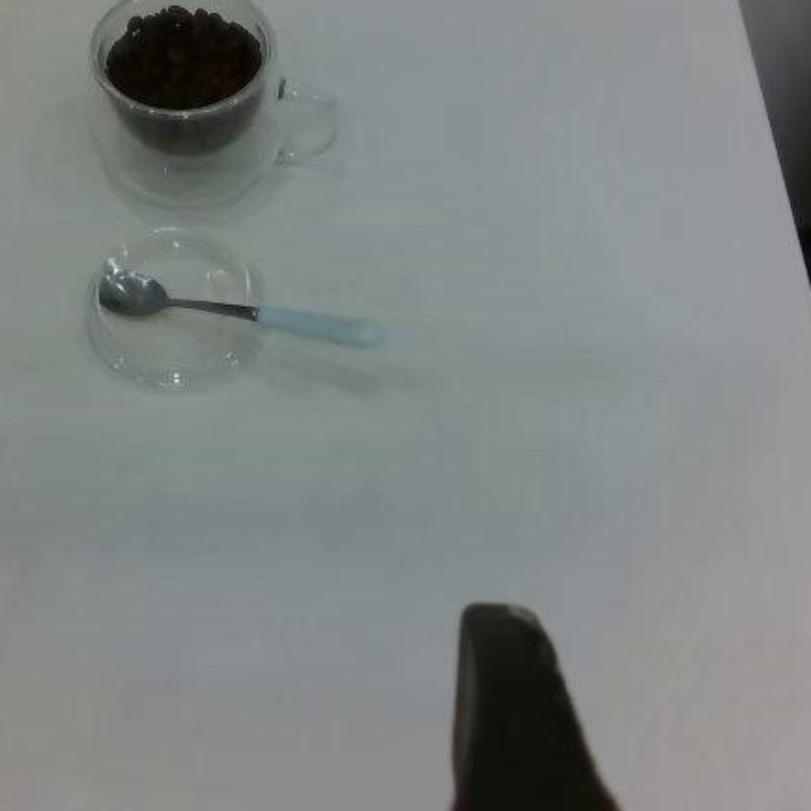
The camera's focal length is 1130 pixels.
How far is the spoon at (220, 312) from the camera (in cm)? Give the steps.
Actual span ≈ 13.5 cm
Opposite edges: (98, 284), (371, 347)
Apparent span = √((371 - 98)² + (347 - 284)²) = 280 px
Depth = focal length × actual span / apparent span = 1130 × 13.5 / 280 = 54.5 cm
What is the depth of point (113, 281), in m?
0.552
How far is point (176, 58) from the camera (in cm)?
54.7
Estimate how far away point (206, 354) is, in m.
0.538
